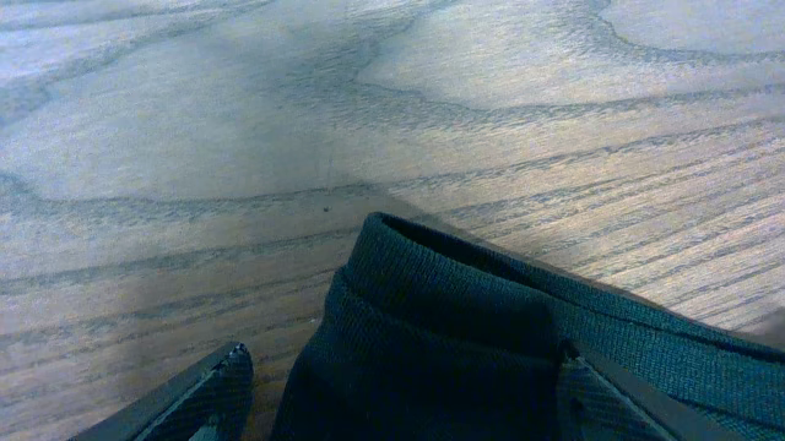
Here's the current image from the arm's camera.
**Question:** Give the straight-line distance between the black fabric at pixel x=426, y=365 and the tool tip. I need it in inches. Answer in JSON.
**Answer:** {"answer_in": 0.4}

